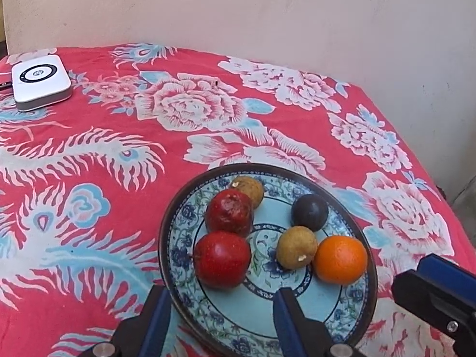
### In the wrist camera image, does the mottled red fruit located at (222, 255) need to be moved right or left to be at the orange located at (340, 262)?
right

### Which horizontal direction does the blue-patterned plate located at (233, 322) take toward the orange located at (340, 262) in this image, right or left?
right

### Hey, quick question: would the mottled red fruit located at (222, 255) be narrow enough for the gripper if the fingers open to 2 inches?
yes

### If you start at the blue-patterned plate located at (233, 322) and move toward the orange located at (340, 262) in the picture, do you go down or up?
up

